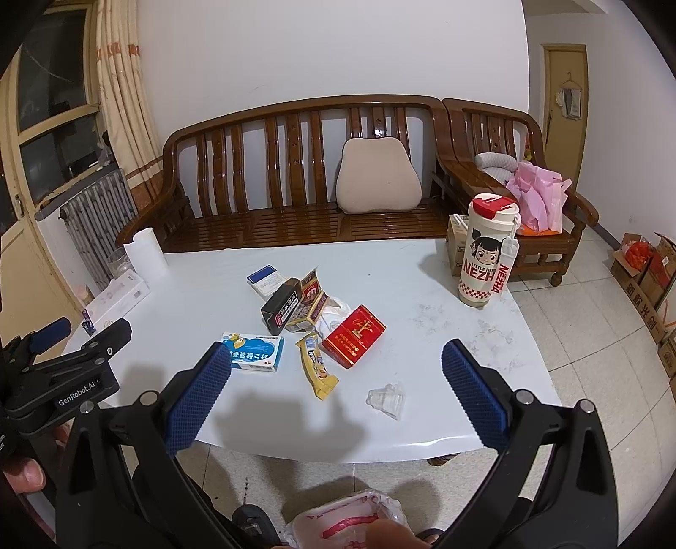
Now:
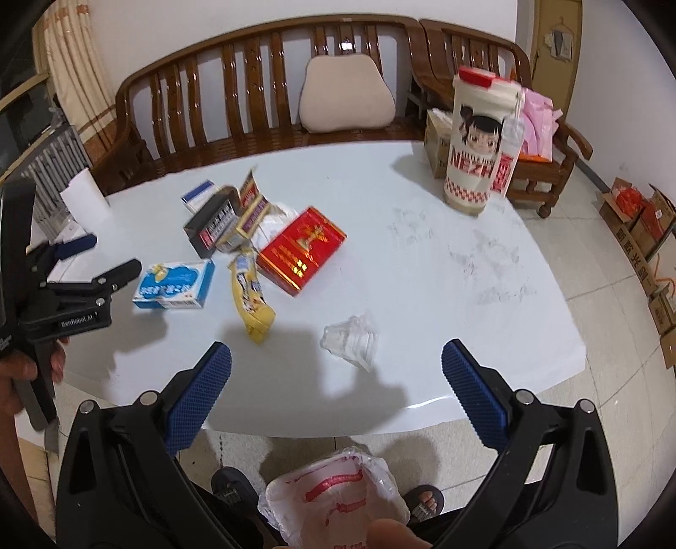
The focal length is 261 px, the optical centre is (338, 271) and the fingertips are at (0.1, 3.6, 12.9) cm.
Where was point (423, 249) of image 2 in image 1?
[439, 337]
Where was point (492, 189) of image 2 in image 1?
[493, 290]
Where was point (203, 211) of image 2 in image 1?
[275, 298]
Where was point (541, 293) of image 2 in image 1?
[526, 365]
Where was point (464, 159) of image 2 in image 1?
[473, 268]
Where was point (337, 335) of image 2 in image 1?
[378, 396]
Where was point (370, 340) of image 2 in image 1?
[400, 400]
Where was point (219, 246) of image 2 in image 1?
[288, 326]
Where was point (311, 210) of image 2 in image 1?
[361, 308]
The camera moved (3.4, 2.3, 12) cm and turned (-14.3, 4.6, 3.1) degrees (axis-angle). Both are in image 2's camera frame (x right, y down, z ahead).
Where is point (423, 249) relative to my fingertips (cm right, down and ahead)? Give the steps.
Match in image 1: (439, 337)
Lens distortion: too large to triangulate
Estimated depth ≈ 29.3 cm
Right of the camera ≈ 10.0 cm
Down from the camera ≈ -2.6 cm
Offset = (right, down, depth) - fingertips = (10.0, -2.6, 29.3) - (0.1, 3.6, 12.9) = (9.9, -6.2, 16.4) cm
Between the fingers? no
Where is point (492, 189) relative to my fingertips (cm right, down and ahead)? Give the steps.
Match in image 1: (493, 290)
Lens distortion: too large to triangulate
Estimated depth ≈ 26.0 cm
Right of the camera ≈ 18.5 cm
Down from the camera ≈ -9.8 cm
Offset = (right, down, depth) - fingertips = (18.5, -9.8, 26.0) - (0.1, 3.6, 12.9) = (18.4, -13.4, 13.1) cm
Between the fingers? no
